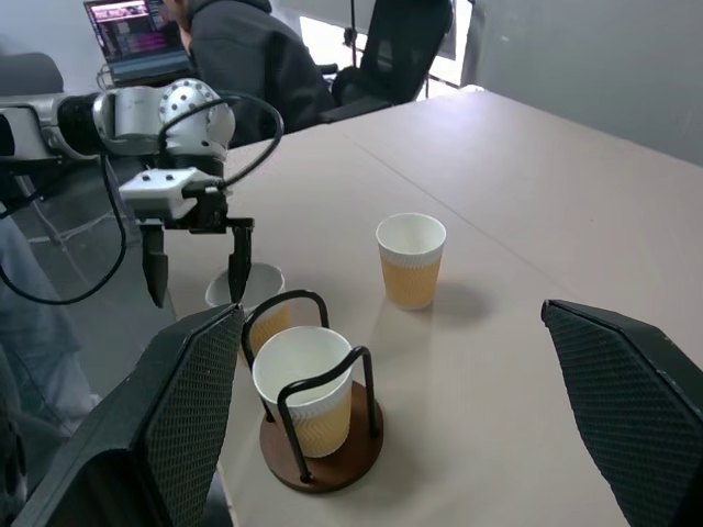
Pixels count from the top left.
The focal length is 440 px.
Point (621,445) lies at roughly 3.0 inches from the camera.
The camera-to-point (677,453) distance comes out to 2.5 inches.
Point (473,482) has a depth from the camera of 12.4 inches.
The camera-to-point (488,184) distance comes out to 24.9 inches.
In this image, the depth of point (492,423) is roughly 13.8 inches.
